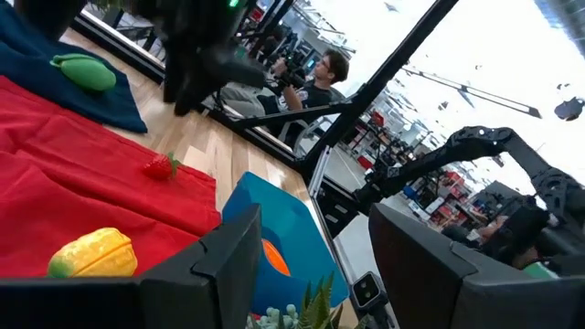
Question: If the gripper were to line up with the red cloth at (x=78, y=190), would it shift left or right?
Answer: Left.

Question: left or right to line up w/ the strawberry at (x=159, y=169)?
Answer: Left.

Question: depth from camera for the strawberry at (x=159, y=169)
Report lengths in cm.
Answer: 39.0 centimetres.

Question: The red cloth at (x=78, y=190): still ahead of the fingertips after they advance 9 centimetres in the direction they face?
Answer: Yes.

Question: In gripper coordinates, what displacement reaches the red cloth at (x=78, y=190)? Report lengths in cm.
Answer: Left: 22.3 centimetres, then down: 6.4 centimetres, then forward: 16.5 centimetres.

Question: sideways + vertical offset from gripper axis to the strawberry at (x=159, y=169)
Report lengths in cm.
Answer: Left: 18.9 centimetres, then down: 8.0 centimetres.

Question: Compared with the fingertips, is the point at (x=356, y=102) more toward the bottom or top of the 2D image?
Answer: Top.

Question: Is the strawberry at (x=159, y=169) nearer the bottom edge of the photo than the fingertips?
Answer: No.

